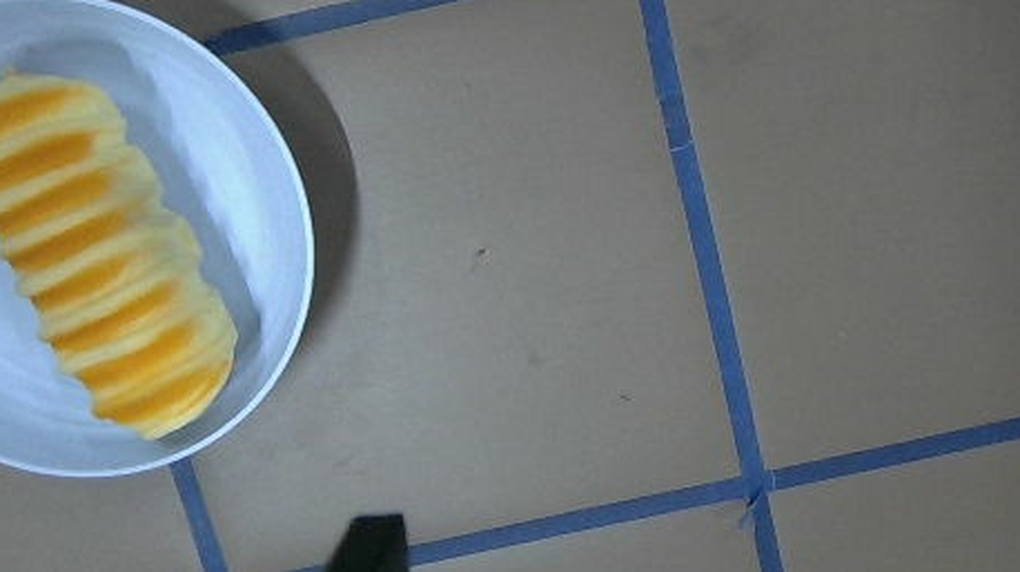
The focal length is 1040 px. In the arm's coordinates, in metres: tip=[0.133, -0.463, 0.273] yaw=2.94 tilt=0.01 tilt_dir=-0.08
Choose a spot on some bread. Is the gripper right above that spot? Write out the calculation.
Bread: at (103, 259)
Where the gripper would land: (673, 220)
Error right in the image ~ -0.220 m
Error up in the image ~ -0.003 m
Image right, in the arm's axes = (cos(yaw), sin(yaw)) = (cos(2.94), sin(2.94)) = (-0.980, 0.200)
Image up, in the arm's axes = (-sin(yaw), cos(yaw)) = (-0.200, -0.980)
Move = error right * image right + error up * image up = -0.220 * (-0.980, 0.200) + (-0.003) * (-0.200, -0.980) = (0.216, -0.041) m
New position = tip + move = (0.133, -0.463) + (0.216, -0.041) = (0.349, -0.504) m
Distance to move = sqrt(0.216**2 + (-0.041)**2) = 0.220 m
Lined up (within 0.02 m)? 0.220 >= 0.02, so no
